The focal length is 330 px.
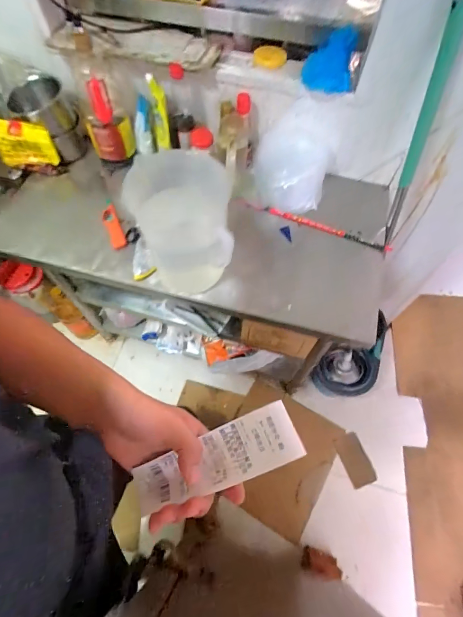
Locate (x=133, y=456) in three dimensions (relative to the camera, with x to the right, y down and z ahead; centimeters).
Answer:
(-10.0, 15.1, 33.1)

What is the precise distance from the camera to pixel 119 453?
1.089 ft

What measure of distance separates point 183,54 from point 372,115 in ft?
1.702

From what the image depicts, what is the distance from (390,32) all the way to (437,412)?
1.353 metres

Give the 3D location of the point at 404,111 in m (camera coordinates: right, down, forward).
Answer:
(0.418, -0.473, 0.811)

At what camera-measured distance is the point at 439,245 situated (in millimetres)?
1049

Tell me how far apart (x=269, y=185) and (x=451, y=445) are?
4.301 ft

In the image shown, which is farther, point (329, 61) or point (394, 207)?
point (394, 207)

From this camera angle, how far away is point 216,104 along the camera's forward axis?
907mm

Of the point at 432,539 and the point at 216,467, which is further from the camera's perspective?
the point at 432,539

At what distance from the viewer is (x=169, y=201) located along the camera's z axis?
729 millimetres

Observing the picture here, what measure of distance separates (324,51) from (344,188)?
34.4 cm

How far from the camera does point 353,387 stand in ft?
4.238

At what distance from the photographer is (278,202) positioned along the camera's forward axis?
2.866ft

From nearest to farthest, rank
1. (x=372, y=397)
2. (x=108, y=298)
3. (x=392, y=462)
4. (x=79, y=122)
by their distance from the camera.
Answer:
(x=79, y=122) → (x=108, y=298) → (x=392, y=462) → (x=372, y=397)

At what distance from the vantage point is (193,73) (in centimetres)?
82.4

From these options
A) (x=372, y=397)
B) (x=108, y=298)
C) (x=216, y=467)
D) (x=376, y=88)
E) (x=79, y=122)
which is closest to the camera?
(x=216, y=467)

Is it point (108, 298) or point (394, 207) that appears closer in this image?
point (394, 207)

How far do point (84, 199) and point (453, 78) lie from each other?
966 mm

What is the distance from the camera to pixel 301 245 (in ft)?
2.863

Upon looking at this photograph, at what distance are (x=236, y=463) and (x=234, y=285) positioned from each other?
0.514m

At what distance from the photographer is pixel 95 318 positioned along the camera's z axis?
1405 millimetres

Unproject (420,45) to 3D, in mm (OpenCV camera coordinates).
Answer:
(386, -537, 694)
